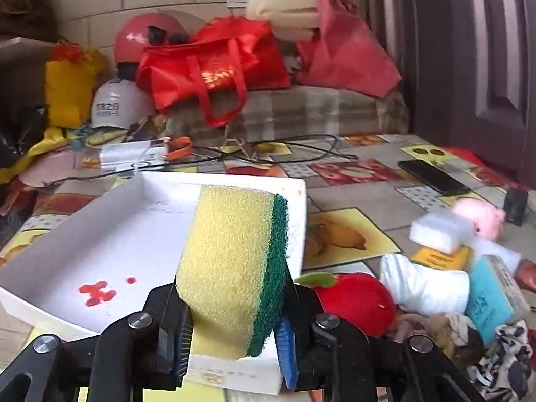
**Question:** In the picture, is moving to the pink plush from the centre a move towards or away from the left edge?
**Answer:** away from

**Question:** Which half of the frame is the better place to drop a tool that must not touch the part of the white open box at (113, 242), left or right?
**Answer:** right

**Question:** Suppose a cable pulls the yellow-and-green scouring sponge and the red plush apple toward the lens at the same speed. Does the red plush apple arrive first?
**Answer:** no

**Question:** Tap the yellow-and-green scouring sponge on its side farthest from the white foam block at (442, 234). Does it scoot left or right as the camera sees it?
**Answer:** right

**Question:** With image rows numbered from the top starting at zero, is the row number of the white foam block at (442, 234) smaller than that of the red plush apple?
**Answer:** yes

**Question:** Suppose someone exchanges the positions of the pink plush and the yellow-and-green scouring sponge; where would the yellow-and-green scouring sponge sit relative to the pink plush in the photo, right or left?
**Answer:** right

